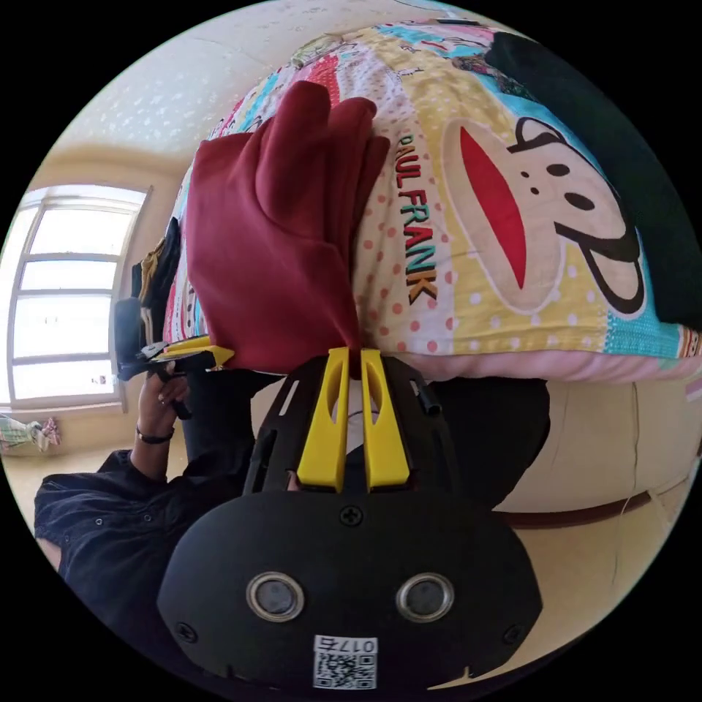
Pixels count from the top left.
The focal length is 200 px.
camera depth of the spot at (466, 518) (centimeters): 4.1
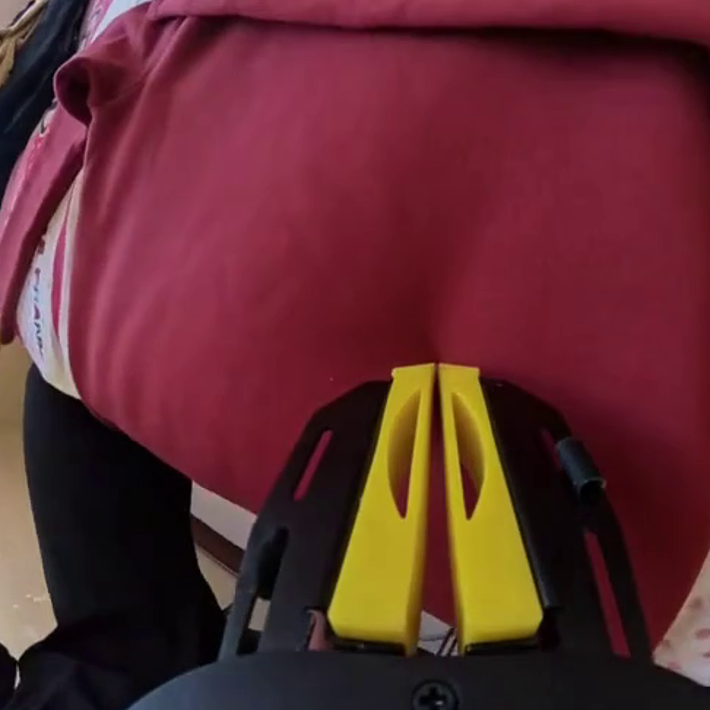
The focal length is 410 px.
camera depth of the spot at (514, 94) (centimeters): 13.9
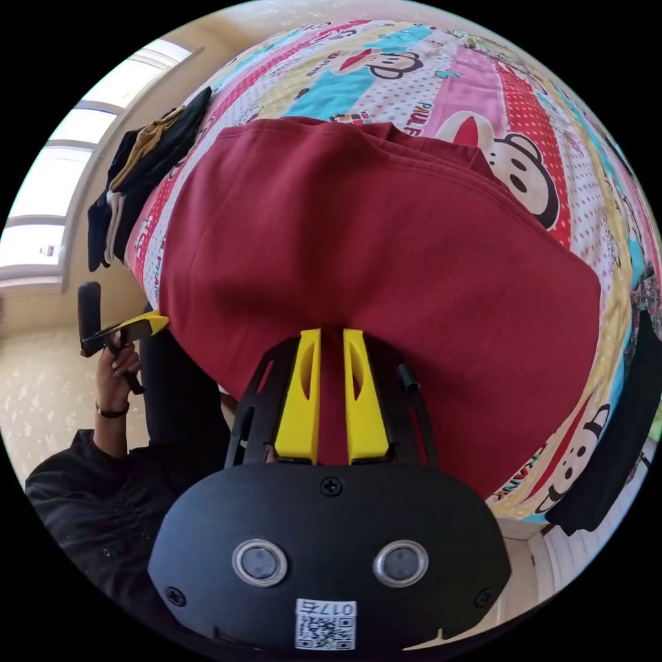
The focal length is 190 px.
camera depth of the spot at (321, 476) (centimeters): 4.6
